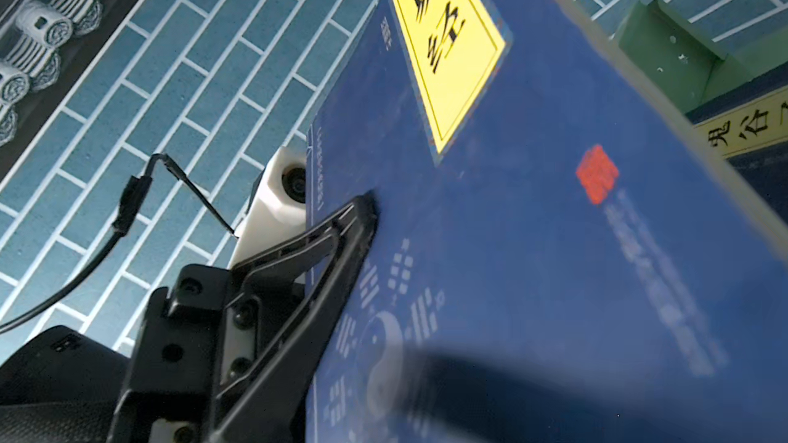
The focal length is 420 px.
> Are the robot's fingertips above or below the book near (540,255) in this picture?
Below.
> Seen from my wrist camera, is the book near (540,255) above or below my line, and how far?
Up by 2.0in.
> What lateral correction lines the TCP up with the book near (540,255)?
Right by 0.7in.
